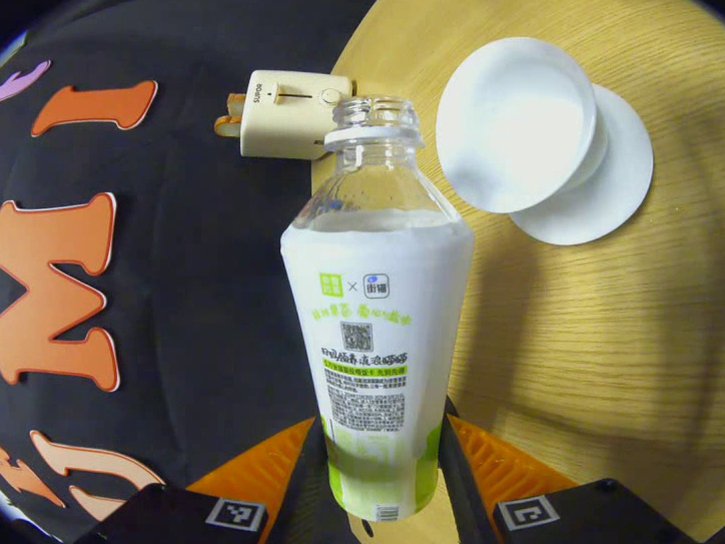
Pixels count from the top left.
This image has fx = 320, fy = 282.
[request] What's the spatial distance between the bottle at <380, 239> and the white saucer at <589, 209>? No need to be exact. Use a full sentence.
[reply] The direct distance between the bottle at <380, 239> and the white saucer at <589, 209> works out to 11cm.
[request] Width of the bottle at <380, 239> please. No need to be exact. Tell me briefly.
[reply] Width-wise, the bottle at <380, 239> comes in at 5cm.
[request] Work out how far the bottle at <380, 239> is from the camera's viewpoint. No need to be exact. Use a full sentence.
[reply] Judging by eye, the bottle at <380, 239> is 8cm from the camera.
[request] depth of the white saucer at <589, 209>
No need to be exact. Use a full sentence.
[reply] The camera is separated from the white saucer at <589, 209> by 12cm.
